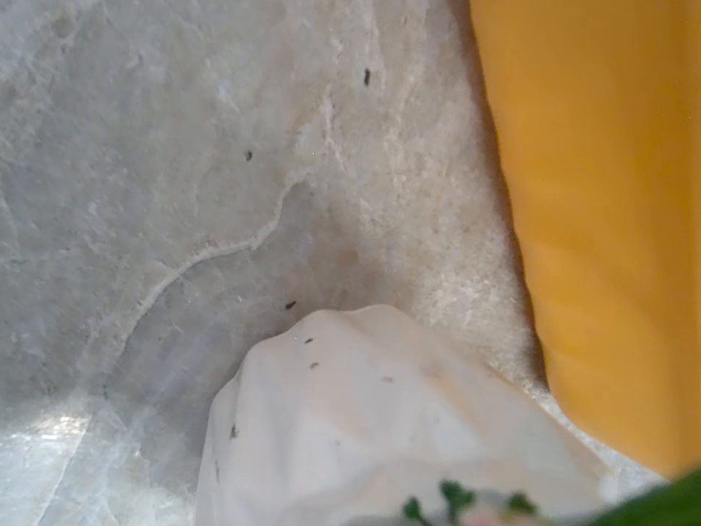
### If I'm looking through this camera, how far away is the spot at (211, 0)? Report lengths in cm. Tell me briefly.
The depth of the spot at (211, 0) is 12cm.

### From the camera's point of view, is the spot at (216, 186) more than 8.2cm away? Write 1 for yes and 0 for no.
1

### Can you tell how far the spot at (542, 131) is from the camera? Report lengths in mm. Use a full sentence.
The range from the camera to the spot at (542, 131) is 160mm.

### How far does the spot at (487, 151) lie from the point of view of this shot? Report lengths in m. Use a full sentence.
From the viewpoint of this photo, the spot at (487, 151) is 0.19m away.

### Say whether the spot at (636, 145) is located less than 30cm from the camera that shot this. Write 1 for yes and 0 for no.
1

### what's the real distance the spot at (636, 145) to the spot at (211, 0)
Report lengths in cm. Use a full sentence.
Between the spot at (636, 145) and the spot at (211, 0), the distance is 10cm.

